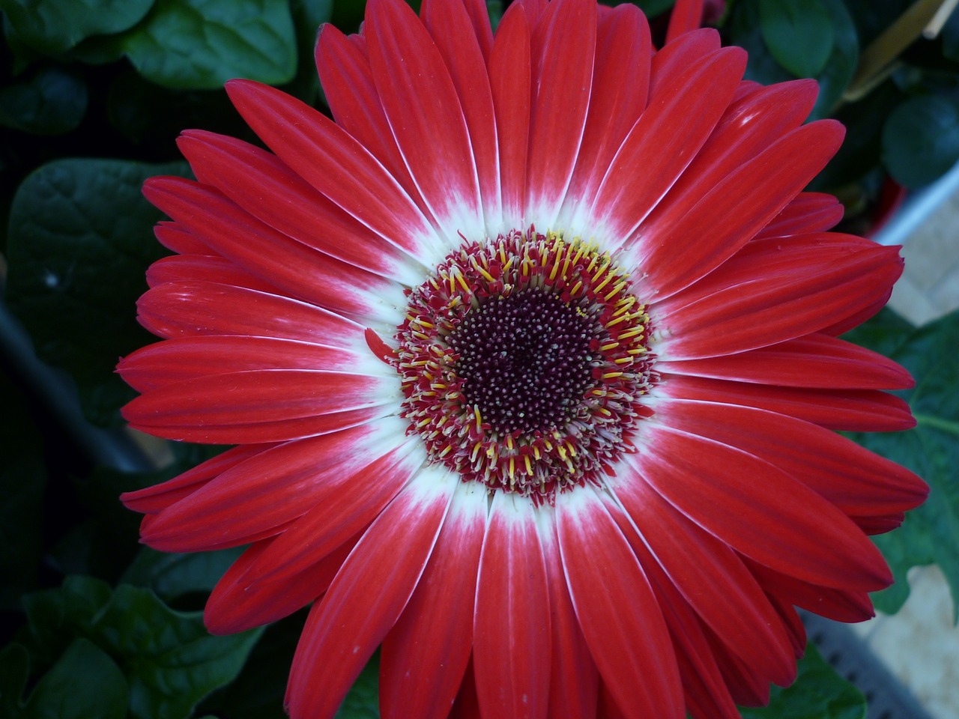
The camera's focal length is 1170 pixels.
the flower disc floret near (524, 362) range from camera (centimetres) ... 15
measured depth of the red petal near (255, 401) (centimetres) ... 13
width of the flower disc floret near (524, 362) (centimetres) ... 3
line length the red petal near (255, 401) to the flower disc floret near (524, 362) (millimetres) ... 39
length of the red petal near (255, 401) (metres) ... 0.03
